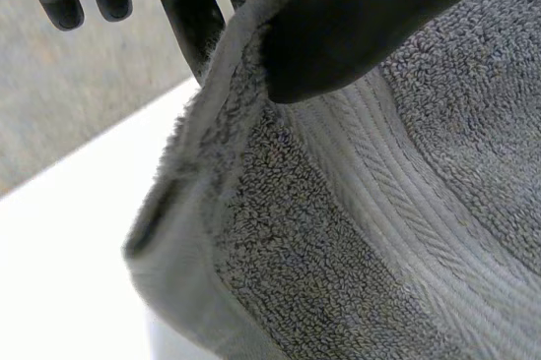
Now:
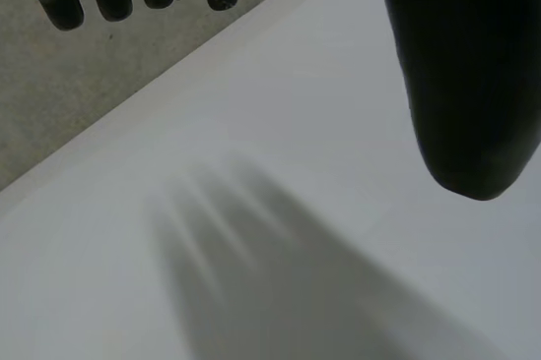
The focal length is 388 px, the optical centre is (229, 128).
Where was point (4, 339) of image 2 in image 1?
out of view
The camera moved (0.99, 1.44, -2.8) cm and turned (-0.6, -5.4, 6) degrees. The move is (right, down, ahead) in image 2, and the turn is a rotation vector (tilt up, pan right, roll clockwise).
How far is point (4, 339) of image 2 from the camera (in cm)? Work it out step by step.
Same point in image 1: out of view, so can't triangulate
Estimated depth ≈ 30.2 cm
